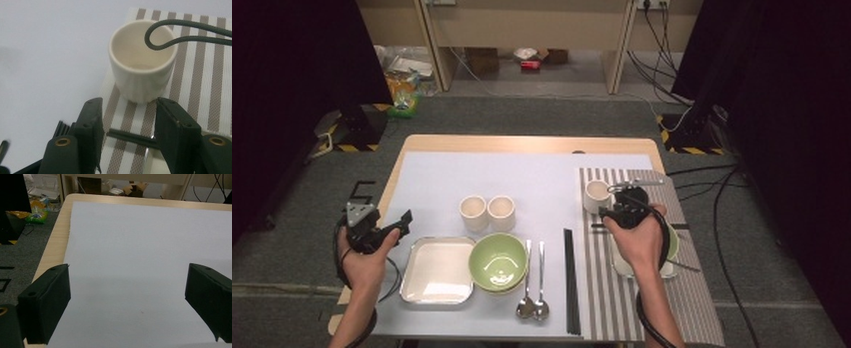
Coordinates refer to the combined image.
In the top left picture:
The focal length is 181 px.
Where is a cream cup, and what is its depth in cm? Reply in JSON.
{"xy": [142, 60], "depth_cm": 21.5}
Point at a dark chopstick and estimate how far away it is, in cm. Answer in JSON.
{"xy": [132, 138], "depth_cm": 17.1}
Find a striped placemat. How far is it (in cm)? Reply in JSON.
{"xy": [224, 90], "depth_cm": 20.6}
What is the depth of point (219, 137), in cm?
7.1
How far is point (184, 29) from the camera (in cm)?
25.0
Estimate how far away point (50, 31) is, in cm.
28.1
